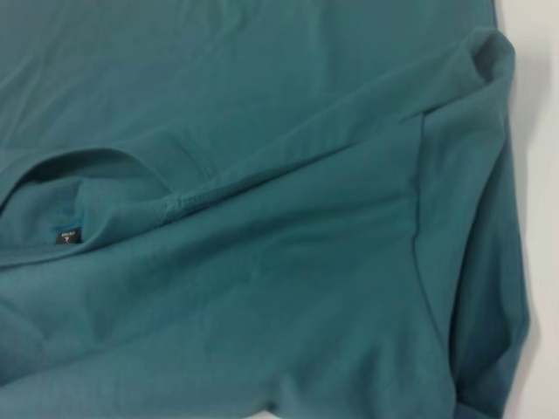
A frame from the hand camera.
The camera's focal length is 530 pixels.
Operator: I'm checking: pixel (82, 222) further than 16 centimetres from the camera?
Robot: Yes.
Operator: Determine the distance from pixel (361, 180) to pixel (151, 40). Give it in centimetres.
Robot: 22.3 centimetres.
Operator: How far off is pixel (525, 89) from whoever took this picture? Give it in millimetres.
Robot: 261 millimetres.
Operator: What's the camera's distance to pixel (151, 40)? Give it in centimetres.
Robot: 39.7 centimetres.
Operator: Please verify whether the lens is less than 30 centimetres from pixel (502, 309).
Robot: Yes.
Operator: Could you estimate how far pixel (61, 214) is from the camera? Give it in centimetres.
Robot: 33.1 centimetres.
